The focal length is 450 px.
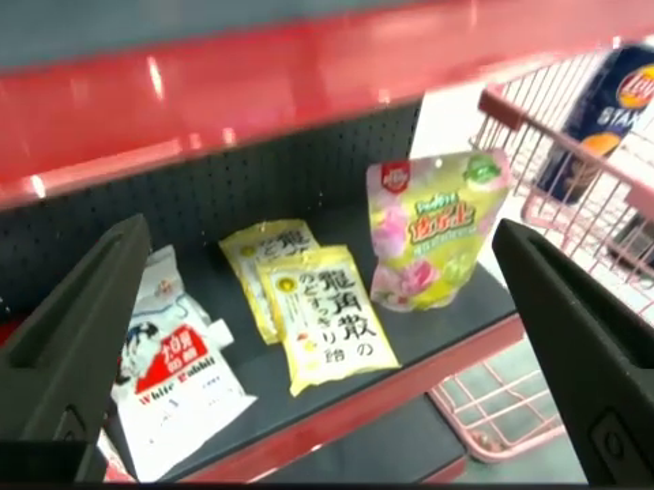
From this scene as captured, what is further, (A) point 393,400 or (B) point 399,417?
(B) point 399,417

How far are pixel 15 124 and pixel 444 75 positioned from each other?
18.0 cm

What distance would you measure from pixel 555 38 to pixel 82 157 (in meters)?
0.24

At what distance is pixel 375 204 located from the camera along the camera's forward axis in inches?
19.68

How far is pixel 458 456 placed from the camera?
2.859ft

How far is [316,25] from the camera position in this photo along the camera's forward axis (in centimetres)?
18.1

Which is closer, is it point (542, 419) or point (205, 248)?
point (205, 248)

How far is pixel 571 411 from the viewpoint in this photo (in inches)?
3.97

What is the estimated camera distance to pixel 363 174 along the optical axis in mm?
714

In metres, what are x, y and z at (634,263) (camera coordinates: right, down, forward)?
(0.337, 0.021, 0.517)

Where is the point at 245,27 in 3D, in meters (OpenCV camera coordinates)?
(-0.031, -0.083, 0.170)

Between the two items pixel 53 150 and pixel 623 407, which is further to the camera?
pixel 53 150

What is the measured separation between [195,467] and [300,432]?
0.383ft

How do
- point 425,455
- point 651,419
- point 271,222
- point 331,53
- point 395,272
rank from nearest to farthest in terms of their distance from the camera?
point 651,419, point 331,53, point 395,272, point 271,222, point 425,455

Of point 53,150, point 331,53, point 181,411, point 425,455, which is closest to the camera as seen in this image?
point 53,150

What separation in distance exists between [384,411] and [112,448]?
31.2 centimetres

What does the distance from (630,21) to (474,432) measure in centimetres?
82.0

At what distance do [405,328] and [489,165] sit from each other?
0.726ft

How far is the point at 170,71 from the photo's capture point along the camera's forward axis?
6.28 inches

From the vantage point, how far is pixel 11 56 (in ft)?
0.46

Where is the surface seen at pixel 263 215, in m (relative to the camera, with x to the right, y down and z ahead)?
(-0.096, -0.043, 0.662)

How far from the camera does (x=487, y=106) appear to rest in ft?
1.96

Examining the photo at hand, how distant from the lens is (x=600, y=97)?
1.772 ft
